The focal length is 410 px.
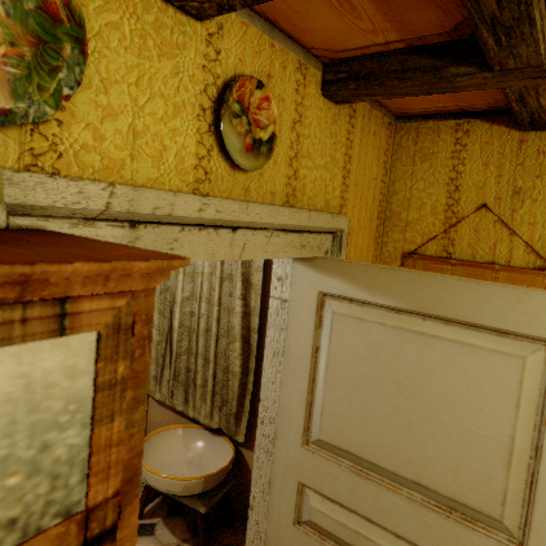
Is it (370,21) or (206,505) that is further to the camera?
(206,505)

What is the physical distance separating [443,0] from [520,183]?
1227 mm

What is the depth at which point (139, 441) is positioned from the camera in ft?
1.96

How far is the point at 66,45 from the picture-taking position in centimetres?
81

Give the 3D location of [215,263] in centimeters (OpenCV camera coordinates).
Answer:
(-45, -9, 316)

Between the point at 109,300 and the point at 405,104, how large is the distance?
6.80 feet

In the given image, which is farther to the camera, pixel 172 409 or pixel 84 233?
pixel 172 409

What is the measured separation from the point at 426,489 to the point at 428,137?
1.73 metres

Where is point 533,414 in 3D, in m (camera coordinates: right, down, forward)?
(0.82, 0.44, 1.37)

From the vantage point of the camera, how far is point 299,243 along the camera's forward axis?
1.67 meters

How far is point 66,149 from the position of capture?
0.88 meters

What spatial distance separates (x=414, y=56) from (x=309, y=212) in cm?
68

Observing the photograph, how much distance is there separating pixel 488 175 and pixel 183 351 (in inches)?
97.7

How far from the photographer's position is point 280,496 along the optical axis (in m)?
1.95

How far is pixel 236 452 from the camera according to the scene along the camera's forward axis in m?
3.25

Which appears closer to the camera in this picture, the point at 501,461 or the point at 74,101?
the point at 74,101

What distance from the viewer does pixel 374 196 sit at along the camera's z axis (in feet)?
7.57

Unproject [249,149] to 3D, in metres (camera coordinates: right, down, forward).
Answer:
(-0.08, -0.42, 1.36)

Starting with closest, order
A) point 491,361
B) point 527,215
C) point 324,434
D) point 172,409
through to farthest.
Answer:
1. point 491,361
2. point 324,434
3. point 527,215
4. point 172,409

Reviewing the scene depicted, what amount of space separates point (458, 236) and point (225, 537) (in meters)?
2.58

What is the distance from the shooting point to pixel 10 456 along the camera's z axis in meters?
0.45

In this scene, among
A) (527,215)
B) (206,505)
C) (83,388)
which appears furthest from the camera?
(206,505)

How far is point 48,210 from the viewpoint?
2.69 feet
